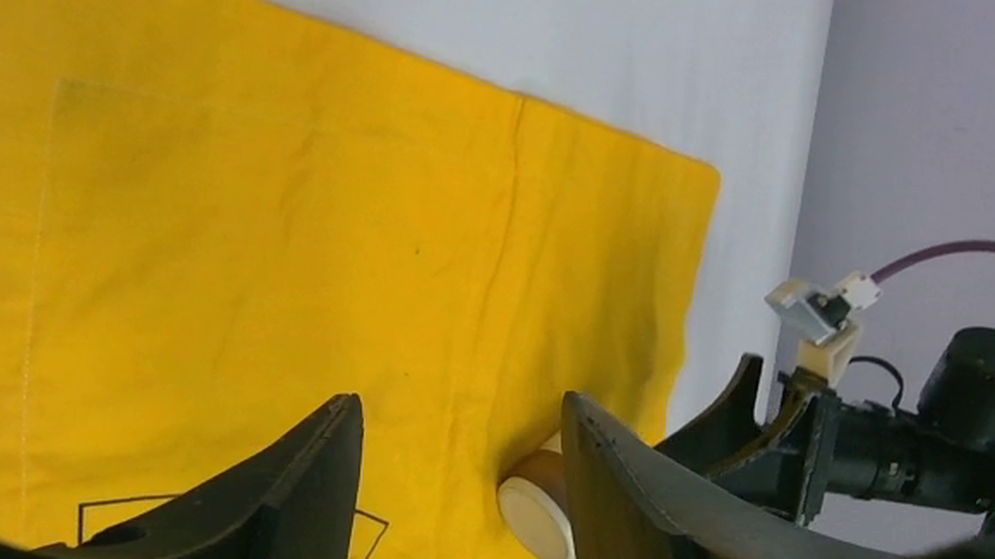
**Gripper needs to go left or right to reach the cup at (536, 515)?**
right

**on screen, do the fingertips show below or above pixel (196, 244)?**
below

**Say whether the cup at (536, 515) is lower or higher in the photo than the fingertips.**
lower

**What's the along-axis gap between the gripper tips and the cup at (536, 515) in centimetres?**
approx. 10 centimeters

